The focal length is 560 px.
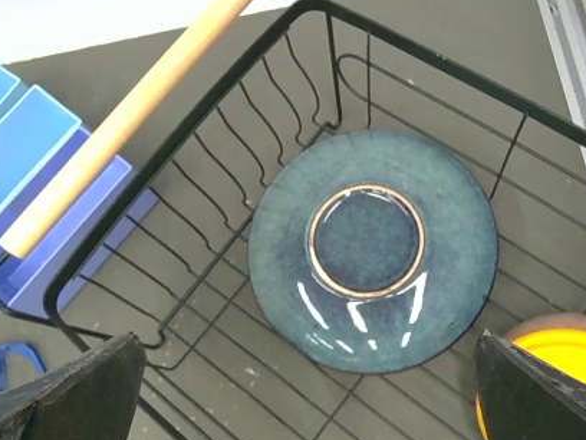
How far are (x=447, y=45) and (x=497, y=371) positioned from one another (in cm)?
52.2

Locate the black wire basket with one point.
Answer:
(293, 19)

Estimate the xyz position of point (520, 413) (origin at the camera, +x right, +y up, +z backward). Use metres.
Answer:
(0.047, -0.040, -0.111)

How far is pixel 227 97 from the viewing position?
61.2cm

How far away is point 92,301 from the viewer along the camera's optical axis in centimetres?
55.1

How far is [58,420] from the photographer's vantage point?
0.10 meters

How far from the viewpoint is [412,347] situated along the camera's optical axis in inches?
17.26

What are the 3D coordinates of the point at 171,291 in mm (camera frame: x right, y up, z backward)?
(-115, -68, -541)

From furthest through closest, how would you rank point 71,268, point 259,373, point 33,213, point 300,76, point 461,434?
point 300,76 > point 259,373 > point 461,434 > point 71,268 > point 33,213

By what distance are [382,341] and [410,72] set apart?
286 millimetres

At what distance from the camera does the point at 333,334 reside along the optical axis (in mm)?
450

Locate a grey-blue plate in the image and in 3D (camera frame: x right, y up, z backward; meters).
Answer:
(372, 249), at (0.064, -0.024, -0.451)

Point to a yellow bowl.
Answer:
(580,378)

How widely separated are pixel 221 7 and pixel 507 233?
30.3cm

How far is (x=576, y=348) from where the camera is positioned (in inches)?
14.37

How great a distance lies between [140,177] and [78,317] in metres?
0.21

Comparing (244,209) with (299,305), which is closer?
(299,305)

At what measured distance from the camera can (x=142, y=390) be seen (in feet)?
1.67

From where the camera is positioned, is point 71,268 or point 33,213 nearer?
point 33,213

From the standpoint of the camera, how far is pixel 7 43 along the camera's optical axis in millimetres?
706
